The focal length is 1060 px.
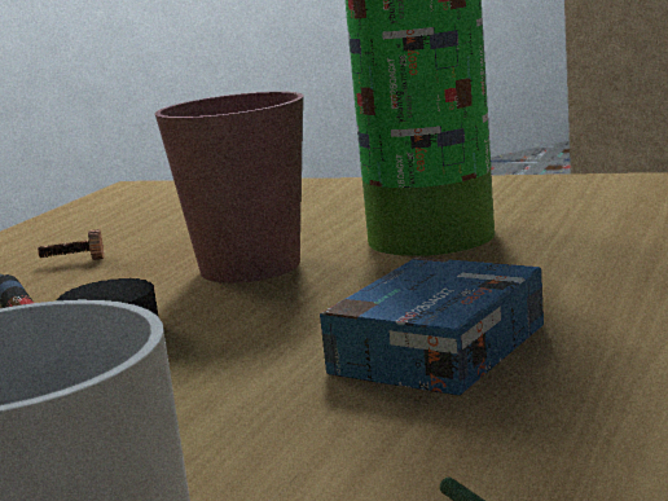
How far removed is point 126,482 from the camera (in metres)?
0.244

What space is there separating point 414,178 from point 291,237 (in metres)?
0.076

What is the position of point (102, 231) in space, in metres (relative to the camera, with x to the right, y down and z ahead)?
(-0.164, -0.014, 0.750)

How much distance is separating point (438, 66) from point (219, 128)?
0.124 metres

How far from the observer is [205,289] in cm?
59.0

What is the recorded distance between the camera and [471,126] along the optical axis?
59.8cm

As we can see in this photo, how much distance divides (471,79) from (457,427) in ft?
0.848

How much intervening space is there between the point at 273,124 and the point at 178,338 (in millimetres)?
130

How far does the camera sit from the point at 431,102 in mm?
585

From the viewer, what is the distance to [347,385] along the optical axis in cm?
44.0

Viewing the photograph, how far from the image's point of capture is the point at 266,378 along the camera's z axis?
455mm

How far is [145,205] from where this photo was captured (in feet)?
2.684

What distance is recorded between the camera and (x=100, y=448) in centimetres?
23.7

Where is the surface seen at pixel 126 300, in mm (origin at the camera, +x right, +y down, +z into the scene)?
(-100, 24, 508)

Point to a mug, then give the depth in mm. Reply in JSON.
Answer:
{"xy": [33, 465], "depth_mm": 229}

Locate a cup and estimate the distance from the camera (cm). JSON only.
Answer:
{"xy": [238, 181], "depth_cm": 57.1}
